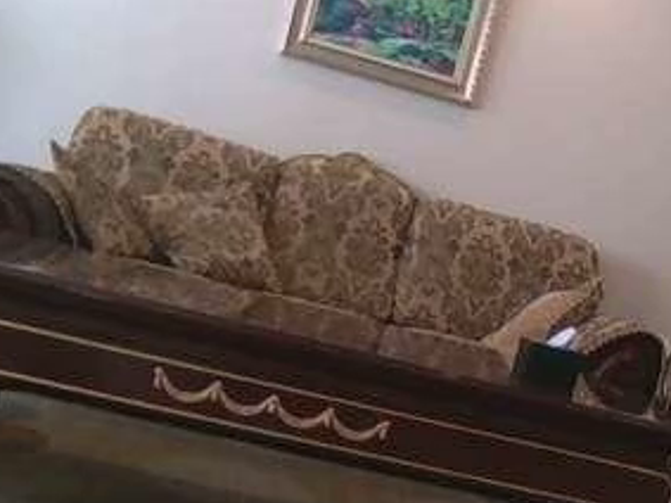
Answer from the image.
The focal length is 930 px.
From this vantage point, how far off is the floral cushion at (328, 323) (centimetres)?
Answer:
roughly 205.6cm
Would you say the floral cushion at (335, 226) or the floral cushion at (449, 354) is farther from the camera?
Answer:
the floral cushion at (335, 226)
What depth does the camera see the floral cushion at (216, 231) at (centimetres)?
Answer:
roughly 321.4cm
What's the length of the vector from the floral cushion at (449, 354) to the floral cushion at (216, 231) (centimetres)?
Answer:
roughly 144.0cm
